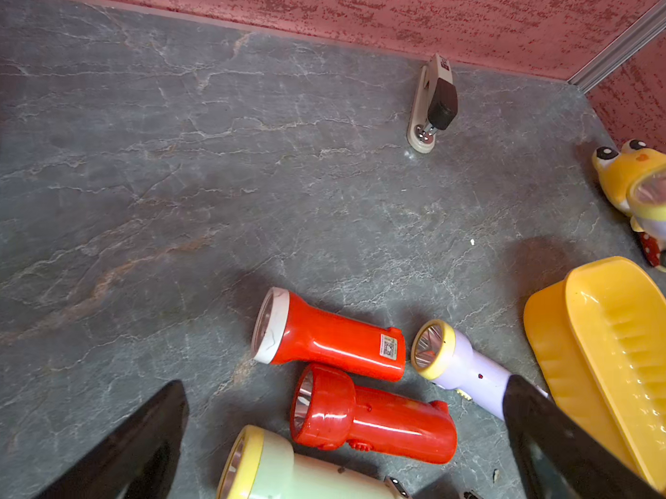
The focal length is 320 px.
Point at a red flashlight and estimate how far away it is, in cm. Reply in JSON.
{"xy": [341, 413], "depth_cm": 20.6}
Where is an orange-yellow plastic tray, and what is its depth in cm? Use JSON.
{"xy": [627, 375], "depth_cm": 36.7}
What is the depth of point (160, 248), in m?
0.247
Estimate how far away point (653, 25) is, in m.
0.586
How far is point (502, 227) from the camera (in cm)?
40.0
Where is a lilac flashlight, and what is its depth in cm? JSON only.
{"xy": [448, 362], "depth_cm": 24.8}
